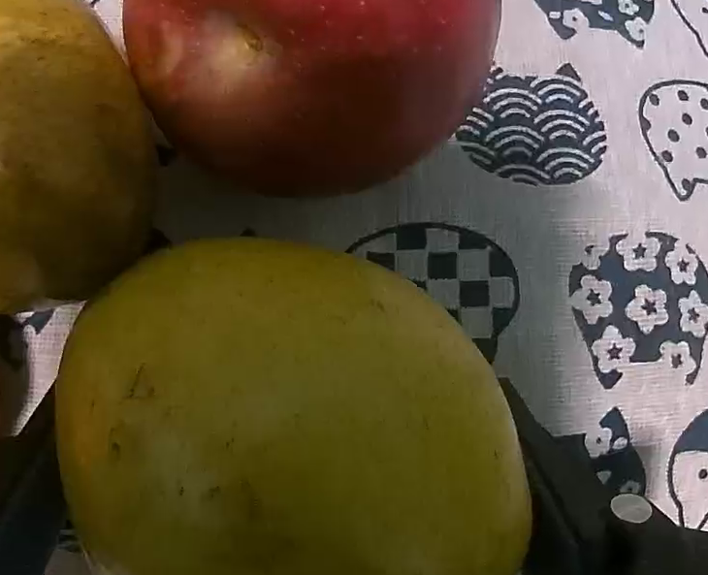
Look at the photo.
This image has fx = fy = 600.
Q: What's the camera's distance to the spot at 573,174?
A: 0.138 metres.
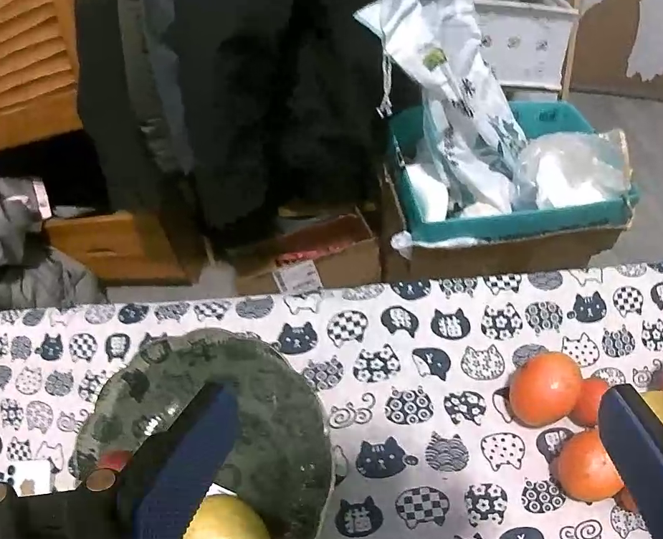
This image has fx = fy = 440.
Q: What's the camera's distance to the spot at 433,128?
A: 0.557 metres.
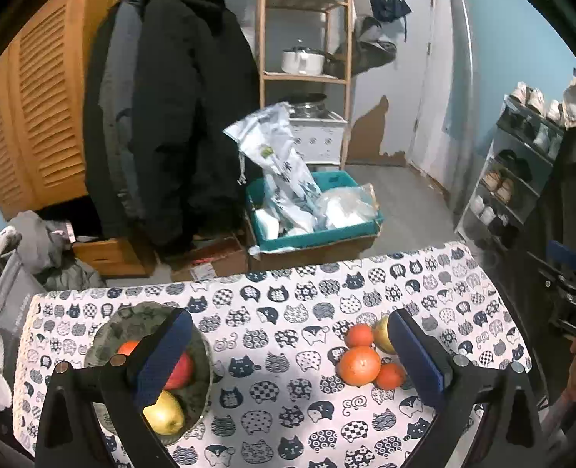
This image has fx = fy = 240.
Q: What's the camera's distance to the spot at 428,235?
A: 1.152 metres.
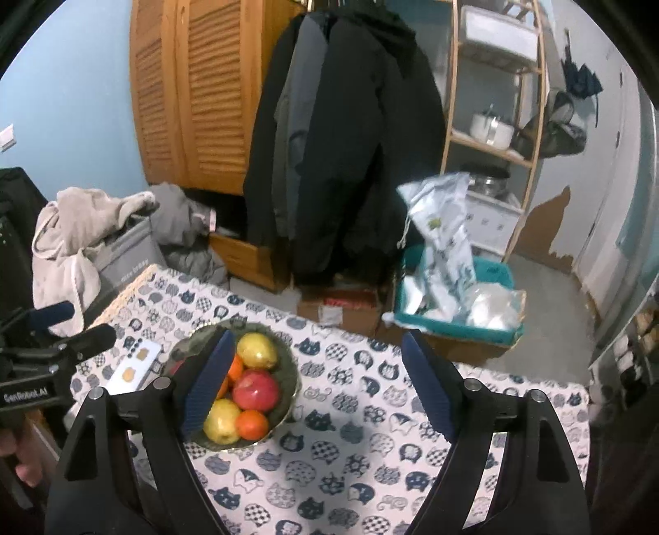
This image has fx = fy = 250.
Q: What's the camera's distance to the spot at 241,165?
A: 0.740 metres.
